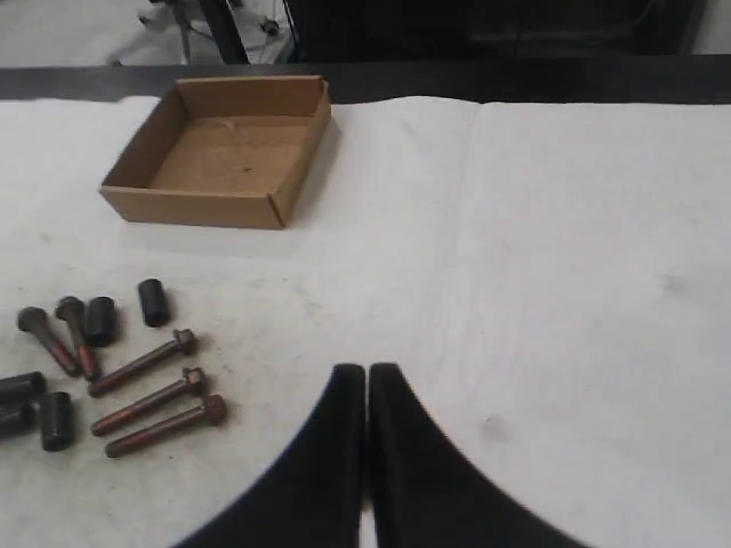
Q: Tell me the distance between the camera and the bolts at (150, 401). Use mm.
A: 359 millimetres
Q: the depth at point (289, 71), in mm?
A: 603 millimetres
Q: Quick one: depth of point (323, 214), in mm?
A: 454 millimetres
